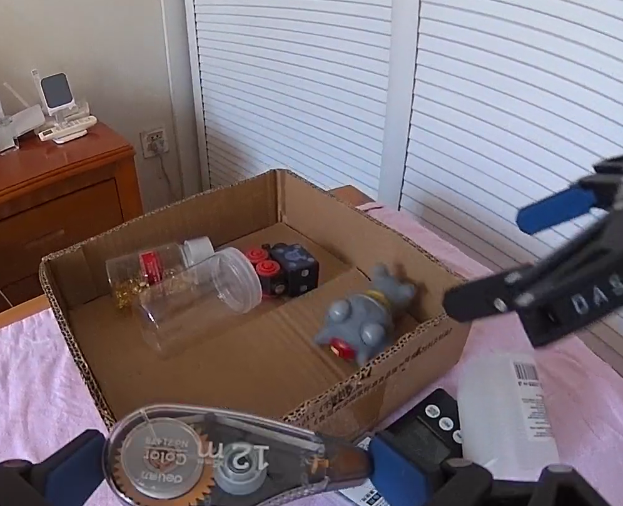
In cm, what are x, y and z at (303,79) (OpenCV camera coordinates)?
(-0.8, -36.0, 91.7)

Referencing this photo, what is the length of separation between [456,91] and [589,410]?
0.462m

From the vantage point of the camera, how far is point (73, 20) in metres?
0.993

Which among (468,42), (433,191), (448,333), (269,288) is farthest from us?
(433,191)

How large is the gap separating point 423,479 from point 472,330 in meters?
0.304

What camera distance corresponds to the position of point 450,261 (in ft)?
1.504

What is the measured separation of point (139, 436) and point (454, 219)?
655mm

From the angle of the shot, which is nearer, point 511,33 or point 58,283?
point 58,283

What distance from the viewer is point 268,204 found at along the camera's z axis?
0.472 m

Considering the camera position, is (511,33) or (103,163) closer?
(511,33)

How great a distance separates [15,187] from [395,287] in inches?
29.17

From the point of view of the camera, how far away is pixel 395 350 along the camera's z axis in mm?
257

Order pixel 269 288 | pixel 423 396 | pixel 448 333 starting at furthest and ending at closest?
pixel 269 288 → pixel 423 396 → pixel 448 333

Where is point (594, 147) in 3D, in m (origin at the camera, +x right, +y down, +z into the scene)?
(0.346, -0.140, 0.481)

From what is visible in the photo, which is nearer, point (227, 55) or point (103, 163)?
point (103, 163)

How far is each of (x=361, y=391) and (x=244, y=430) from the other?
0.428 ft

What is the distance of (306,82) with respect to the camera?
0.917 m

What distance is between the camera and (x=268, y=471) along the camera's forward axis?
0.126 meters

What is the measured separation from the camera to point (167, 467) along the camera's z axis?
12.0cm

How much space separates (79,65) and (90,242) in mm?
959

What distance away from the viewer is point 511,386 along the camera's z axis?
0.252 m

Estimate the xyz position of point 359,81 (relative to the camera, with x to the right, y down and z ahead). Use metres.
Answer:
(0.094, -0.309, 0.797)

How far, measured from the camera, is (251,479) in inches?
4.86
